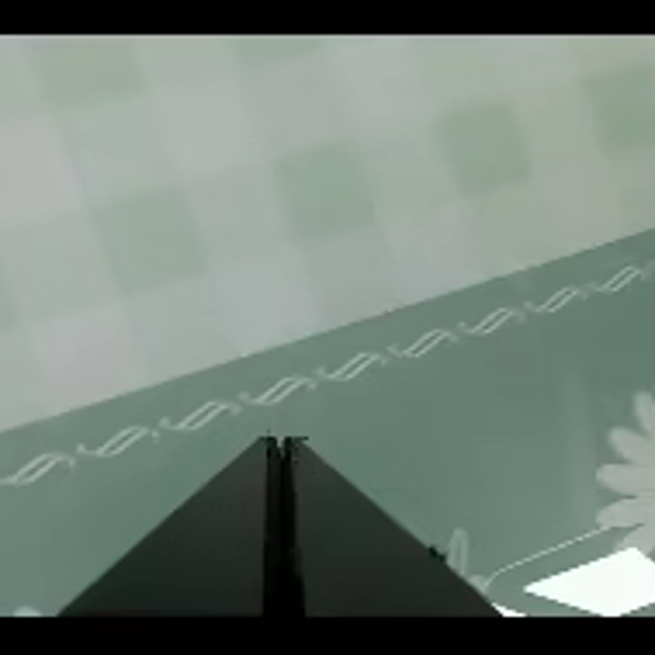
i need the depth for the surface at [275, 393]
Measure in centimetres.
35.5 centimetres or so.
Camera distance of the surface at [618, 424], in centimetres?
Approximately 40.8 centimetres.
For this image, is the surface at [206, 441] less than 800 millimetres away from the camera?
yes
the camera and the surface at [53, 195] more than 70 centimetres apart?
no
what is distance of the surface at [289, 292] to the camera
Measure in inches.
The camera is 14.1 inches from the surface at [289, 292].
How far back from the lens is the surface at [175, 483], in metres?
Estimated at 0.342 metres.
